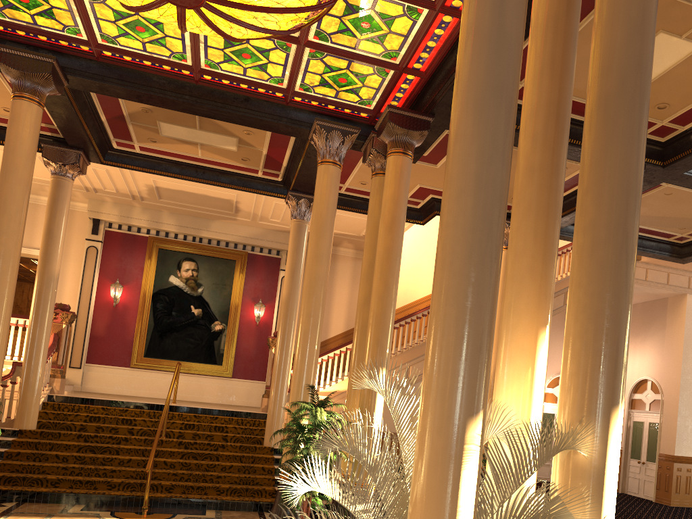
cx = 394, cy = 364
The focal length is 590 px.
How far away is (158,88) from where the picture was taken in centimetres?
808

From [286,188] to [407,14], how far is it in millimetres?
5970

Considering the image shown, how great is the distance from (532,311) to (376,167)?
558cm

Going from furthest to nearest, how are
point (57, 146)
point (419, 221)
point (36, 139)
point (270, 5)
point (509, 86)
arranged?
point (419, 221) > point (57, 146) > point (36, 139) > point (270, 5) > point (509, 86)

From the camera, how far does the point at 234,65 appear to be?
7706 mm

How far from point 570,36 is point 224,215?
1222 cm

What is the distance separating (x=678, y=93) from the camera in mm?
7389

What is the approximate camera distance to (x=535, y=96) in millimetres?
4115

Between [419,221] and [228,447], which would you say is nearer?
[228,447]

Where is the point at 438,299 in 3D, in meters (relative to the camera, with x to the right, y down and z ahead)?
(0.23, -0.33, 3.01)

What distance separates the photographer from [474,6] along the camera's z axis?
10.1 ft

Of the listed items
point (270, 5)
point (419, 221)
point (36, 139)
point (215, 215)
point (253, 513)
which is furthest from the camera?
point (215, 215)

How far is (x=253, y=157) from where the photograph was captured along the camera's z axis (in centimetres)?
1072

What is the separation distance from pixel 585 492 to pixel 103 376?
14.5 meters

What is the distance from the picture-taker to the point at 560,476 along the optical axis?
10.5 ft

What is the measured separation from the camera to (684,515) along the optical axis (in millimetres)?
14022

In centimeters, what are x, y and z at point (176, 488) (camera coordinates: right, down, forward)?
(-350, 204, 960)

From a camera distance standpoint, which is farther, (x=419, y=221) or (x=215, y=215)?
(x=215, y=215)

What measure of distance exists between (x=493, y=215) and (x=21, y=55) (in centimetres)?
737

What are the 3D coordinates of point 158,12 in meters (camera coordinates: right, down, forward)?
(-2.42, -3.57, 5.96)

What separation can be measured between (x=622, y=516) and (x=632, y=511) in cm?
108

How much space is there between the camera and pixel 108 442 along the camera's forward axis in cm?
1039

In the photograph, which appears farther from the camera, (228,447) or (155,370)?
(155,370)
